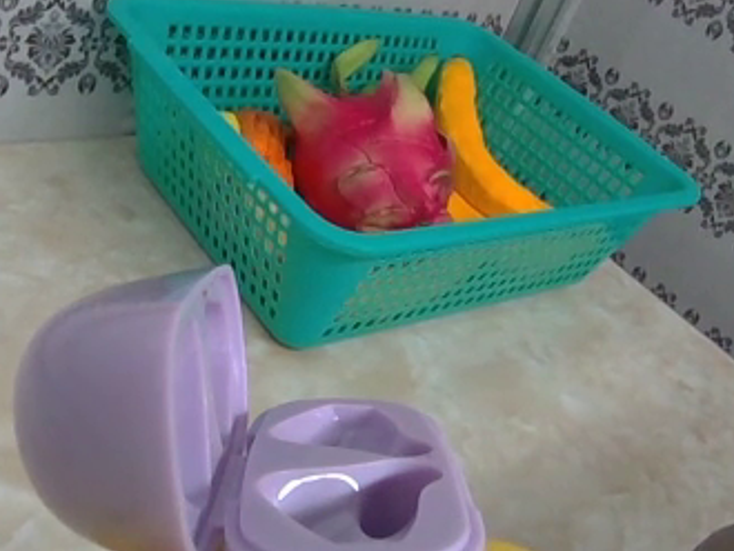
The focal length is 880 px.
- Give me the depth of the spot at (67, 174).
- The camera is 0.548 meters from the spot at (67, 174).
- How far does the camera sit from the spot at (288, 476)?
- Roughly 0.075 meters from the viewpoint.
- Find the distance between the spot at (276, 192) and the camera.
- 0.411 meters or so.
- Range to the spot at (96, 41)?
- 0.547 meters.
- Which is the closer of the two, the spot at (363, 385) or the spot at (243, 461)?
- The spot at (243, 461) is closer.
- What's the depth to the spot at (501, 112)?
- The camera is 0.713 meters from the spot at (501, 112).
